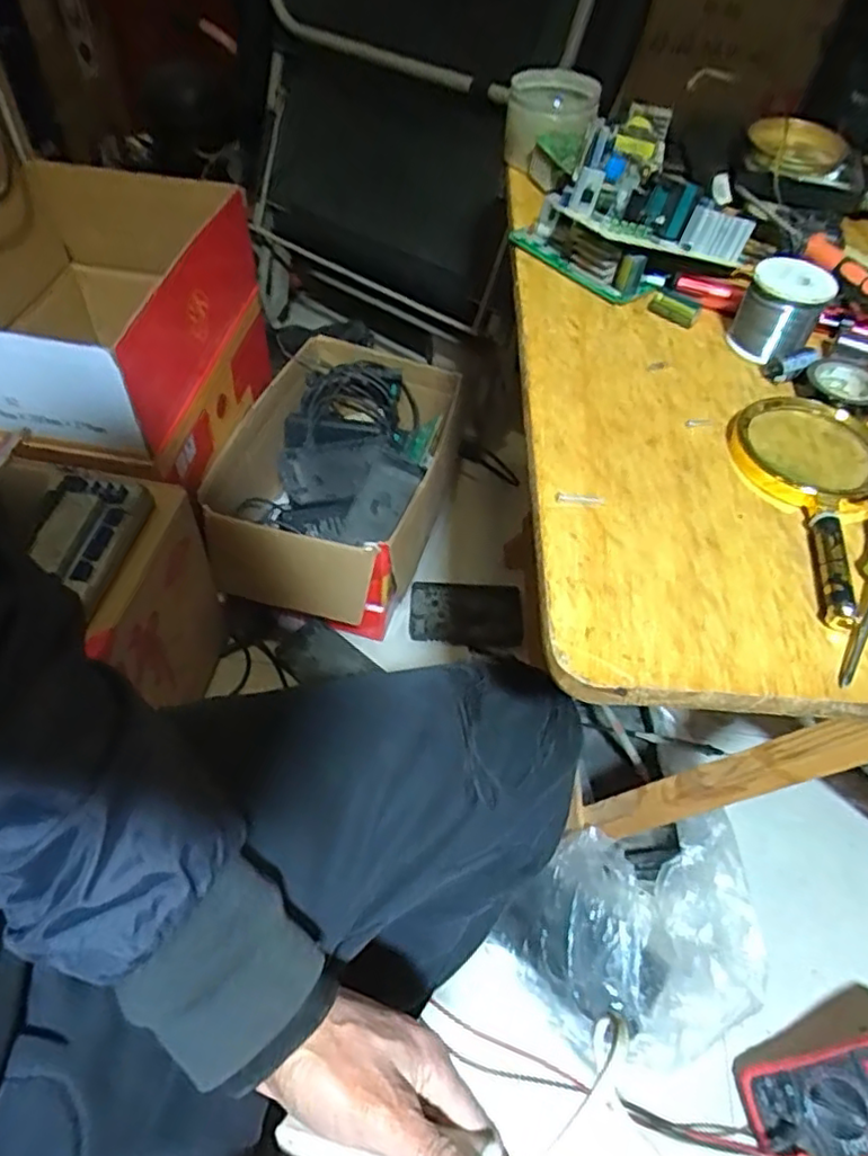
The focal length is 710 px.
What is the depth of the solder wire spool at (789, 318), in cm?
48.6
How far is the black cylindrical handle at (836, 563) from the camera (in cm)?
36.9
